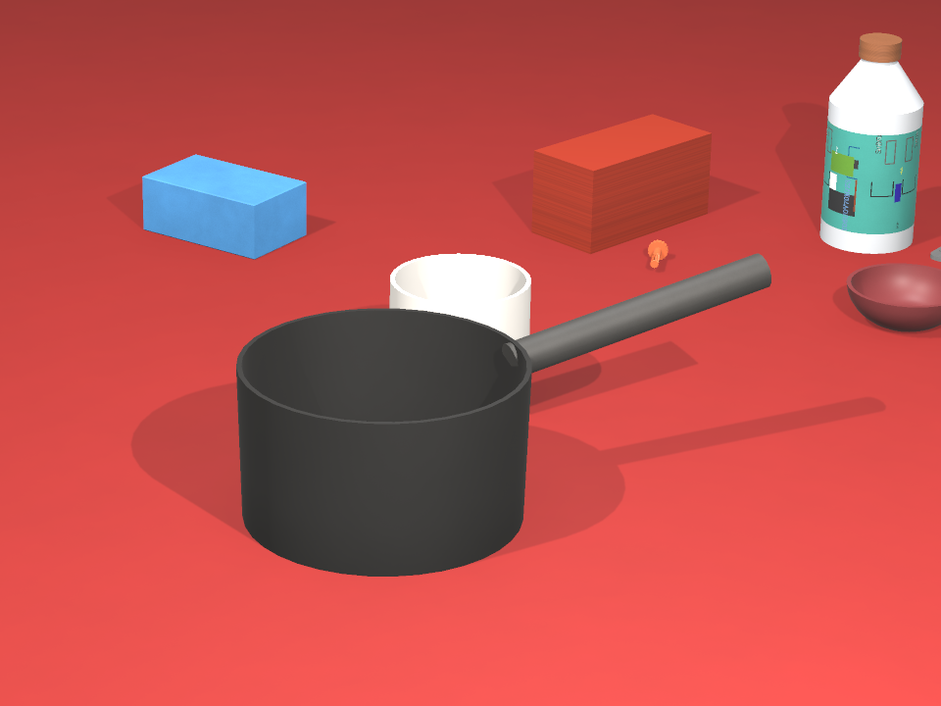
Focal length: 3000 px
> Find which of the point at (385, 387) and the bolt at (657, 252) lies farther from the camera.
the bolt at (657, 252)
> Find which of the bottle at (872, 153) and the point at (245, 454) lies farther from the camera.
the bottle at (872, 153)
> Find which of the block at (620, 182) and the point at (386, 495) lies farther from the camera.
the block at (620, 182)
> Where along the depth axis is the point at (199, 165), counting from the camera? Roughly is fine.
about 2.2 metres
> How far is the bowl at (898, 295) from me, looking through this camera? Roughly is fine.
about 2.1 metres
